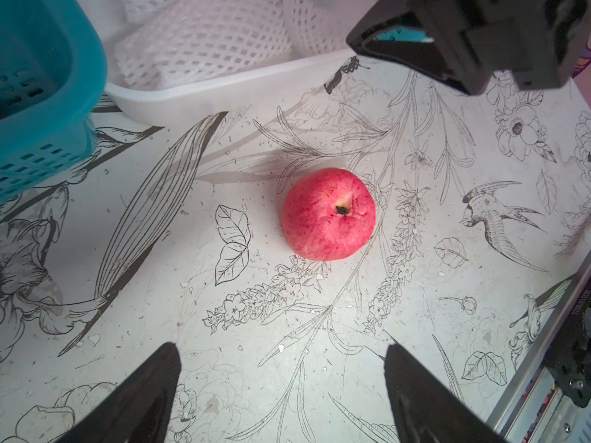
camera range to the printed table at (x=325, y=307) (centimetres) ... 24.2
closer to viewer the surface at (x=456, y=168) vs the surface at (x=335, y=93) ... surface at (x=335, y=93)
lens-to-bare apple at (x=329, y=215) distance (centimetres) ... 18.1
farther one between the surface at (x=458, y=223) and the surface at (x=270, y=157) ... surface at (x=458, y=223)
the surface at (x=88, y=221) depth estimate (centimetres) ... 18.9
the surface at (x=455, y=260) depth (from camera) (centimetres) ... 29.9
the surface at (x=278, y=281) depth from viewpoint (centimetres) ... 23.1
